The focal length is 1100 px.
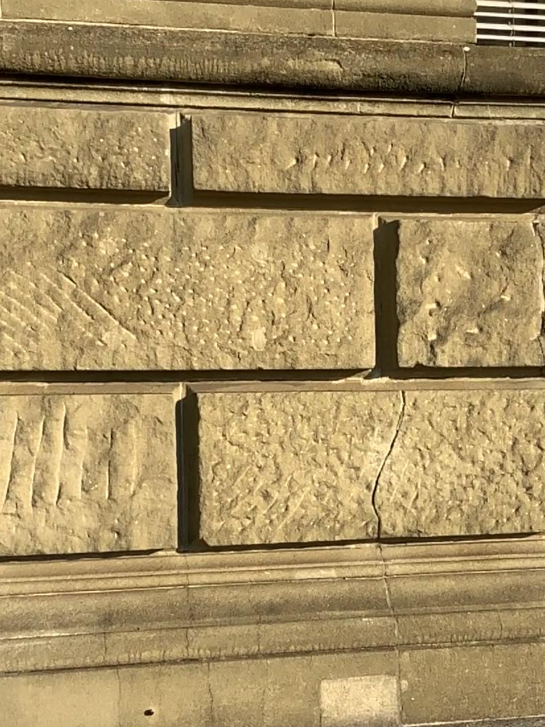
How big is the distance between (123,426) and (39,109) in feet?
2.98

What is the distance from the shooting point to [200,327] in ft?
10.4

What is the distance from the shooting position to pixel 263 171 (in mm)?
3217

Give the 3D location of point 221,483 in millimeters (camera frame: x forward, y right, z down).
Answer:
(3175, -145, 346)

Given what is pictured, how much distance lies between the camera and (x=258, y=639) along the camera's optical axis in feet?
10.2

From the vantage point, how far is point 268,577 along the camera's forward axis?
3.20 meters

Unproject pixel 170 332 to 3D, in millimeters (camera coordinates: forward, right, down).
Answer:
(3153, -288, -85)

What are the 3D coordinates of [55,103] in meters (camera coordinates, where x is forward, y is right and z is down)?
(3.17, -0.60, -0.72)

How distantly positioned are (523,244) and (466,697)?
4.45ft

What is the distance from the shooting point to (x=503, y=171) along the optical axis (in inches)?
131

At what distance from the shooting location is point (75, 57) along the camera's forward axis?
10.6 feet

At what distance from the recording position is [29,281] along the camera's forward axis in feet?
10.2

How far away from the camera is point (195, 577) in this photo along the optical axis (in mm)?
3173

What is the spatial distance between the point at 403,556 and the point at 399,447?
1.08 ft

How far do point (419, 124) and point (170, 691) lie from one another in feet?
5.84

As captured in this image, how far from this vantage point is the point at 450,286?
3.28 metres
